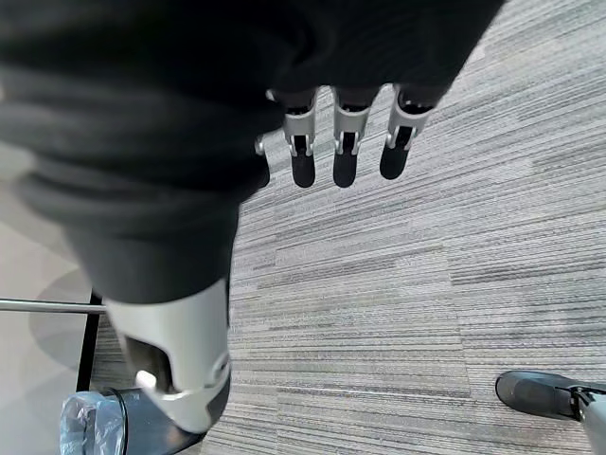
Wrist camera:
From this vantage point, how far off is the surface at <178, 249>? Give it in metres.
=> 0.059 m.
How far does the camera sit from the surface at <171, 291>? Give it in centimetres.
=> 6.3 cm.
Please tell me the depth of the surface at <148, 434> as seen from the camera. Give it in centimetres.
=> 70.9 cm.
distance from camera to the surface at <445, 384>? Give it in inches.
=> 21.6 in.
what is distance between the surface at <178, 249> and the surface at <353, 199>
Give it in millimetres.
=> 688 mm.
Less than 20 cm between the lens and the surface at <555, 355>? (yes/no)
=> No.
